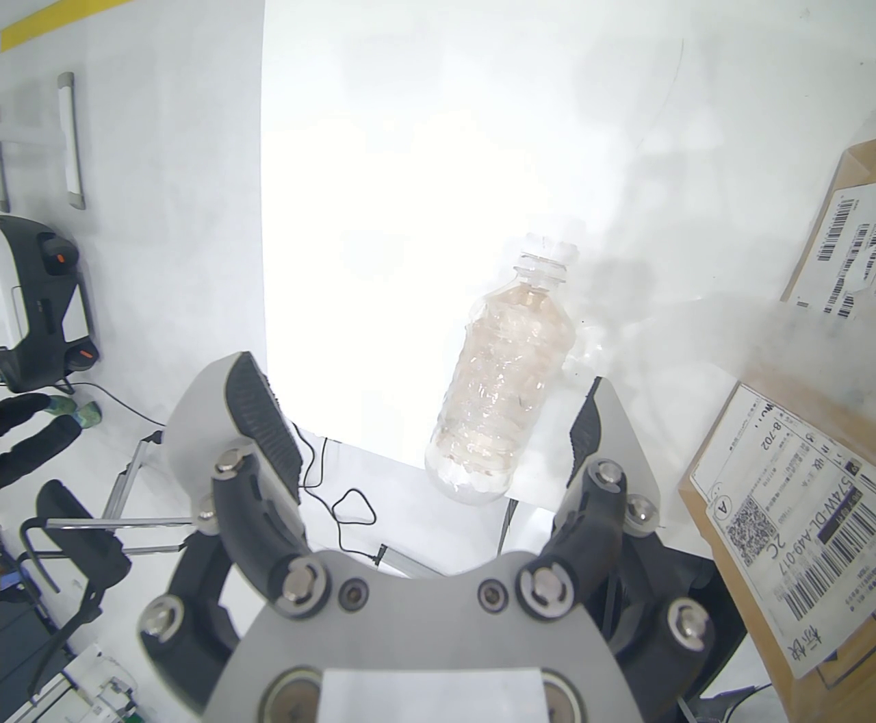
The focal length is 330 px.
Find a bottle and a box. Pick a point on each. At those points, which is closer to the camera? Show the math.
Bottle: pixel (518, 335), depth ~ 22.5 cm
Box: pixel (764, 470), depth ~ 16.0 cm
Depths: 16.0 < 22.5
Closer to the camera: box
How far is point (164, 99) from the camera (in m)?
0.948
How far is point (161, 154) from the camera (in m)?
1.018
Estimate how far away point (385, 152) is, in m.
0.227
